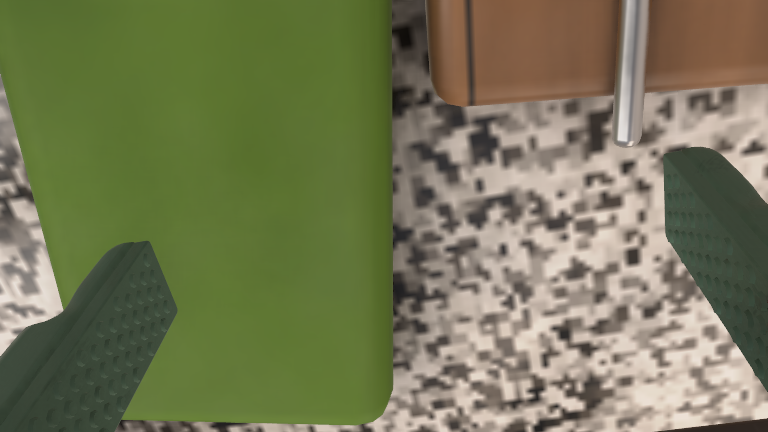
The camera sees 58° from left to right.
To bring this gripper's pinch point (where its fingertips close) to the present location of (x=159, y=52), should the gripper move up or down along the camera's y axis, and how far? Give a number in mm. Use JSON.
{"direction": "up", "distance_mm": 43}

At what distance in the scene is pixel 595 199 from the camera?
0.674 ft

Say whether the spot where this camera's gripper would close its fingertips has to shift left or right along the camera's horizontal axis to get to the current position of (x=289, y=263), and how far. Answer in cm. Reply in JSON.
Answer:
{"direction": "left", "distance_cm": 3.0}

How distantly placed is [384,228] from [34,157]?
0.093 metres

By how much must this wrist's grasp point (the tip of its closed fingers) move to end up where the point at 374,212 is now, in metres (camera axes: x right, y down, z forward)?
(-0.007, -0.006, 0.032)

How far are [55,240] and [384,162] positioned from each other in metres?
0.093

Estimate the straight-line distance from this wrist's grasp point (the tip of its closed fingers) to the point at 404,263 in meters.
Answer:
0.067

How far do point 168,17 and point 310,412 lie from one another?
0.401 ft

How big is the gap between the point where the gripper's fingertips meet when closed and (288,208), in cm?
4.2

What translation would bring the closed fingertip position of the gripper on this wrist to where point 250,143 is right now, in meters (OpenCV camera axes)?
(-0.037, -0.023, 0.021)

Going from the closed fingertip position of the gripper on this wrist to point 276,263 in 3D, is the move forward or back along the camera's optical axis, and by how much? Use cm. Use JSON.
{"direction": "forward", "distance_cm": 3.7}

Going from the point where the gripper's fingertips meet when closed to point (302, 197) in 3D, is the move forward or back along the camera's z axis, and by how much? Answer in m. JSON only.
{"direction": "forward", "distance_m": 0.028}

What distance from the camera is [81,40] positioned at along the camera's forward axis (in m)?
0.164

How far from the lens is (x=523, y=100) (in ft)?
0.583

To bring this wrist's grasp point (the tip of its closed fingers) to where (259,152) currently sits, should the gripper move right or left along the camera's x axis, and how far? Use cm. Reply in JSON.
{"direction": "left", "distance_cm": 3.5}

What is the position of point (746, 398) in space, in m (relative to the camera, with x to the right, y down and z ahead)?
(0.124, 0.062, 0.237)

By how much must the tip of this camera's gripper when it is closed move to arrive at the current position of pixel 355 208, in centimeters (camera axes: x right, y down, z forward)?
(-1.1, -0.7, 2.9)

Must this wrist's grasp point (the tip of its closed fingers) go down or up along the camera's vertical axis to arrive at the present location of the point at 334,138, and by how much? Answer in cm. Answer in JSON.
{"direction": "up", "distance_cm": 2.4}

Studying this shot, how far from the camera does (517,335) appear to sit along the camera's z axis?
0.752 feet

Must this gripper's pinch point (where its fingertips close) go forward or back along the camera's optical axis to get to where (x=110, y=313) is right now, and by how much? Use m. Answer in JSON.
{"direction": "back", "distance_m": 0.018}
